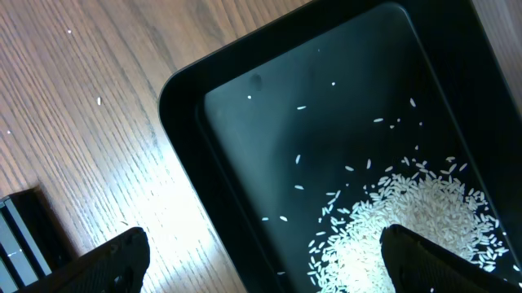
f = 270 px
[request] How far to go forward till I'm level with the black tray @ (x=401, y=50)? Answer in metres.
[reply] About 0.12 m.
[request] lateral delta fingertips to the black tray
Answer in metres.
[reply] About 0.10 m to the right, I think.
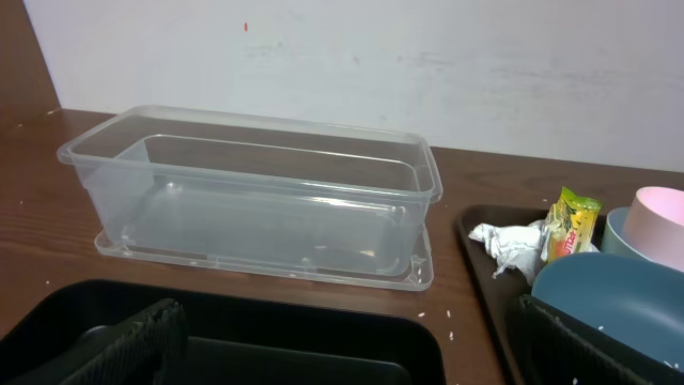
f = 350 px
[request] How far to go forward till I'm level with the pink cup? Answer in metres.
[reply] About 0.19 m.
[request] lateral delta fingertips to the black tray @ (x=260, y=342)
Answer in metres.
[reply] About 0.06 m to the left, I think.
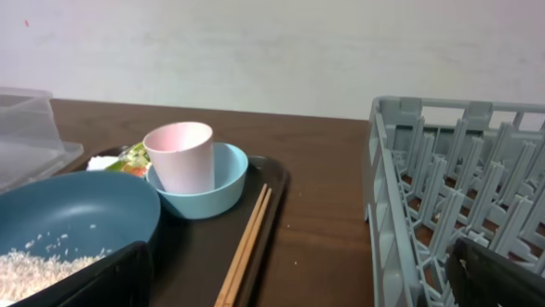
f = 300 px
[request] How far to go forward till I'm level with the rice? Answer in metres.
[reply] About 0.14 m.
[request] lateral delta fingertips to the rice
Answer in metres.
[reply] About 0.25 m to the left, I think.
